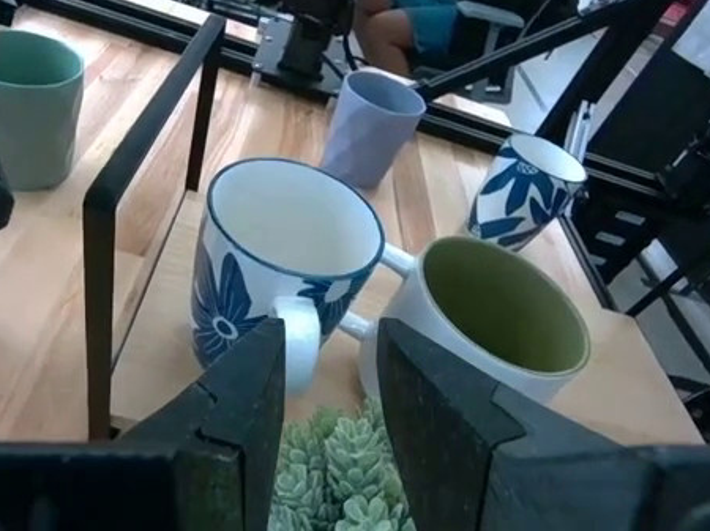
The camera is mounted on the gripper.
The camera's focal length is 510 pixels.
Suppose this picture is shown in an ordinary, unmirrored preview. Does the teal mug near (32, 66) appear on the left or right side of the flower mug near (292, 238)?
A: right
B: left
B

Suppose a calibration error shifted a marker from the flower mug near (292, 238) to the teal mug near (32, 66). In which direction is the shift, right or left?
A: right
B: left
B

Suppose the lens is sharp at the distance of the flower mug near (292, 238). Is the teal mug near (32, 66) blurry from being behind the focus or in front of the focus?
A: in front of the focus
B: behind the focus
B

Which of the teal mug near (32, 66) or the flower mug near (292, 238) leaves more empty space between itself and the bottom of the image?
A: the flower mug
B: the teal mug
B

